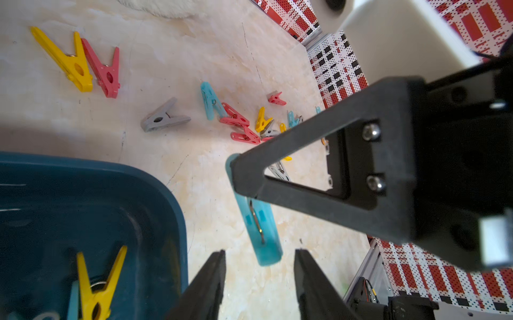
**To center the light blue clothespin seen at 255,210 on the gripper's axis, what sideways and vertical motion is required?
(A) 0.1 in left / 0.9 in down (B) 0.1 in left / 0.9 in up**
B

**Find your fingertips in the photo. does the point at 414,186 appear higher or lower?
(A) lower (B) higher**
B

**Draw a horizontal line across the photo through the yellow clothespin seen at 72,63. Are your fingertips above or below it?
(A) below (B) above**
A

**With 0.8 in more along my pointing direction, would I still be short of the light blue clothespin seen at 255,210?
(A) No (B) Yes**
A

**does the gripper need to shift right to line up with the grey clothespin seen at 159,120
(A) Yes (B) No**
B

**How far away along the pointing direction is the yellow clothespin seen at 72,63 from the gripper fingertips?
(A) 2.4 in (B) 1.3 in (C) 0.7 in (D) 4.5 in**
D

